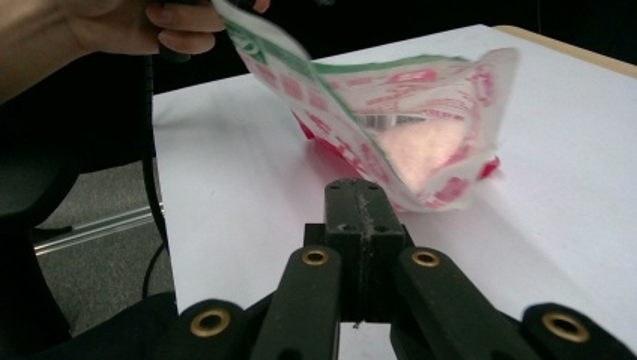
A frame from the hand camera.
As far as I can tell, the spot at pixel (573, 138) is 28cm from the camera.
Comparing the spot at pixel (217, 114) with the spot at pixel (283, 204), the object at greater depth is the spot at pixel (217, 114).
In camera coordinates, the spot at pixel (597, 254) has a depth of 20cm.
